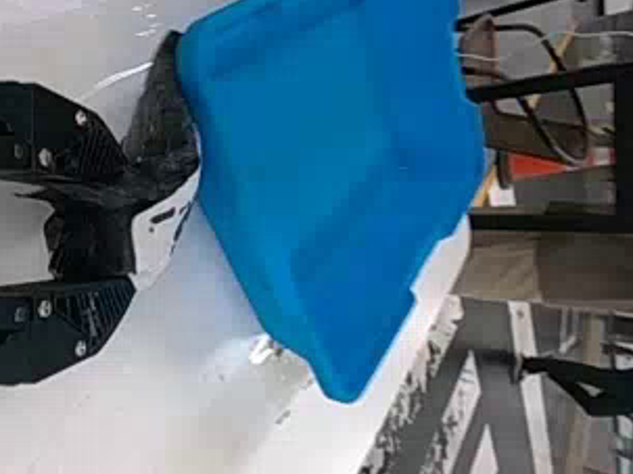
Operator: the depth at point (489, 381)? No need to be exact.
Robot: About 334 cm
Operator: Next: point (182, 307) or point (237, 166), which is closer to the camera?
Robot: Point (237, 166)
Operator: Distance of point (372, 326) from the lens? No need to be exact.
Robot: About 32 cm
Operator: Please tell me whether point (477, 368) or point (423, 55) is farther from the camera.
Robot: Point (477, 368)
